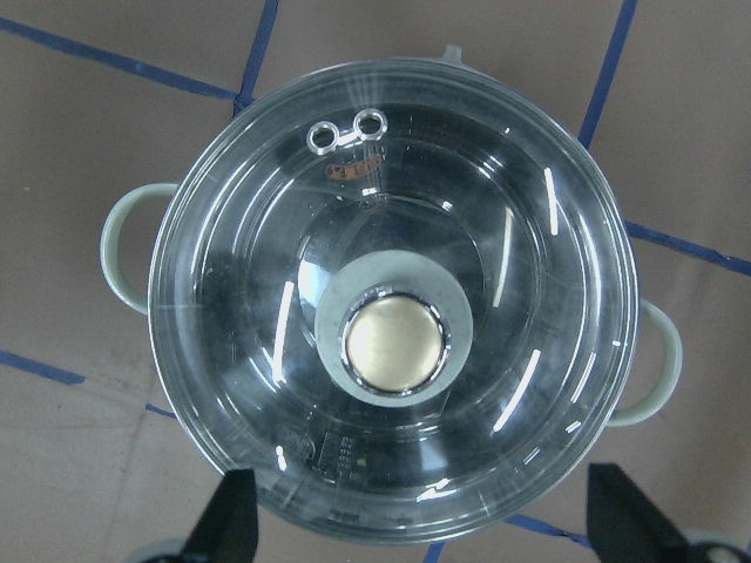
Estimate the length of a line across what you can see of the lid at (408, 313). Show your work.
Physical size ≈ 23.7 cm
Opposite edges: (207, 150), (582, 454)
Size in the image = √((582 − 207)² + (454 − 150)²) = 483 px
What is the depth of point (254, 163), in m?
0.269
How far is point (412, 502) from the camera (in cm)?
28.4
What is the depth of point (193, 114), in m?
0.395
